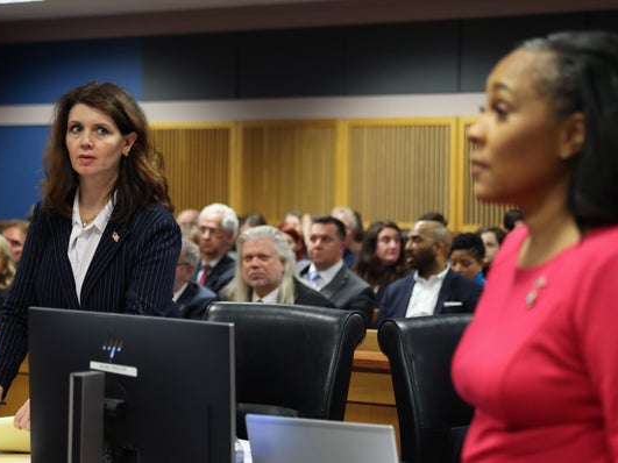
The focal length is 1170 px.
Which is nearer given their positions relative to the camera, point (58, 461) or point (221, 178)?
point (58, 461)

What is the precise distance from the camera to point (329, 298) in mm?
7261

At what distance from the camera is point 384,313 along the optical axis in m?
7.30

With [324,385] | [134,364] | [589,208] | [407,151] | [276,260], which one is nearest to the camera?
[589,208]

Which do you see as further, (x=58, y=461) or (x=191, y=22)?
(x=191, y=22)

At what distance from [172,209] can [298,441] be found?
3.74 feet

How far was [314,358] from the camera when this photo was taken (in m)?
3.05

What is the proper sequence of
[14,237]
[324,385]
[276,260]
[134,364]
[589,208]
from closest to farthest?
[589,208] → [134,364] → [324,385] → [276,260] → [14,237]

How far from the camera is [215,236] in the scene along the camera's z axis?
852 cm

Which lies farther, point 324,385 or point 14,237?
point 14,237

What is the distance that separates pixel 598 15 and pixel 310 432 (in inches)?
376

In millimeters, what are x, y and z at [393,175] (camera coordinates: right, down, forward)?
(871, -579, 11978)

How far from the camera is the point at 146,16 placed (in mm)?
13036

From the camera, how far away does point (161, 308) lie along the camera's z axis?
292 centimetres

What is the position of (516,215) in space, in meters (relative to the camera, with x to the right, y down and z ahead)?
(1.60, -0.12, 9.03)

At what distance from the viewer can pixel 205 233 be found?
854 centimetres

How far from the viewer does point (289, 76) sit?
12420mm

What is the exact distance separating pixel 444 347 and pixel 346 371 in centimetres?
27

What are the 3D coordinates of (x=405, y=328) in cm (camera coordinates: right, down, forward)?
(24, 24, 293)

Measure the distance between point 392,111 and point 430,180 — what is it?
2.69ft

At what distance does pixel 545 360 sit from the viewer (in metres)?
1.42

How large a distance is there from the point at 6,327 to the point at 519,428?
1936 millimetres

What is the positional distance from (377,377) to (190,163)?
8.92 metres
